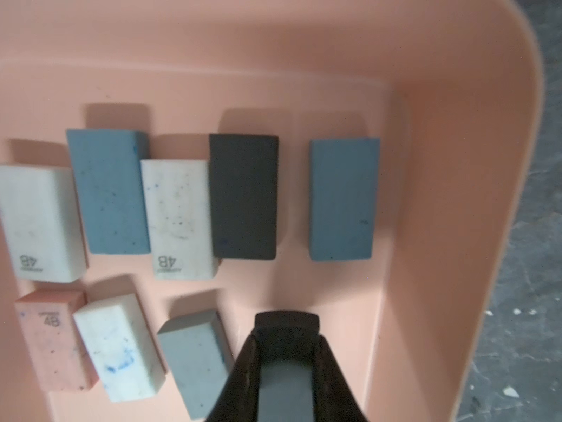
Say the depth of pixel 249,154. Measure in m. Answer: I'd estimate 0.085 m.
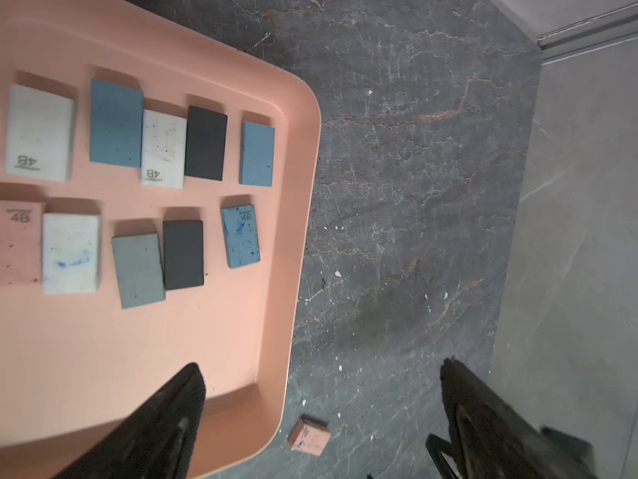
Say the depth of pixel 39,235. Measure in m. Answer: I'd estimate 0.149 m.
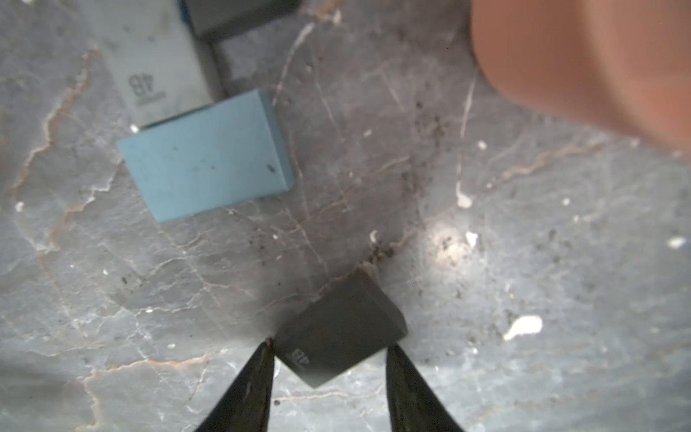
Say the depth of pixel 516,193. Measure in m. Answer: I'd estimate 0.072 m.
